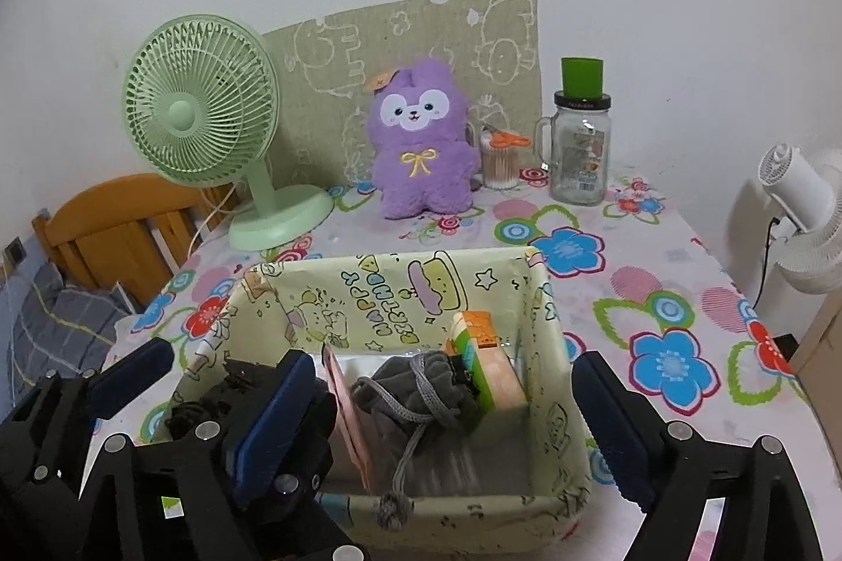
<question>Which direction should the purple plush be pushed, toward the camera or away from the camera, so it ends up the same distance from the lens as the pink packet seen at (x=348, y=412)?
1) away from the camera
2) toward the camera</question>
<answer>2</answer>
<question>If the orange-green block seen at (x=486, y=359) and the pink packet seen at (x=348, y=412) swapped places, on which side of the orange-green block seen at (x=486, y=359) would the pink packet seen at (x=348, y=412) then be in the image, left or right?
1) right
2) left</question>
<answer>1</answer>
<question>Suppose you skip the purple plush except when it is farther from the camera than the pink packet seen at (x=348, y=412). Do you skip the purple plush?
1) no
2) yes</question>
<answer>1</answer>
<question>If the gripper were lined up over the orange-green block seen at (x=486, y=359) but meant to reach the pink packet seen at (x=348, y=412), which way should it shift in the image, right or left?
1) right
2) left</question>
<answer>2</answer>
